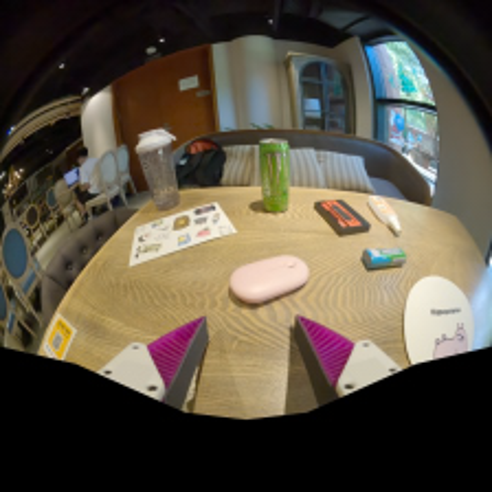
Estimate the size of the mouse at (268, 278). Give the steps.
Real span ≈ 9.8 cm
Endpoints: (234, 290), (305, 266)
Span in pixels = sqrt((305 - 234)^2 + (290 - 266)^2) = 75 px
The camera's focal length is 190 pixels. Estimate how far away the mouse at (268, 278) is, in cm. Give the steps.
Depth = focal length * real span / span in pixels = 190 * 9.8 / 75 = 24.8 cm
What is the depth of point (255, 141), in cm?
129.7
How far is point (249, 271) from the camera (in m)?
0.250
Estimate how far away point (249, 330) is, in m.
0.201
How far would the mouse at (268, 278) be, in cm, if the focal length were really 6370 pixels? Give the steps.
Depth = focal length * real span / span in pixels = 6370 * 9.8 / 75 = 832.3 cm
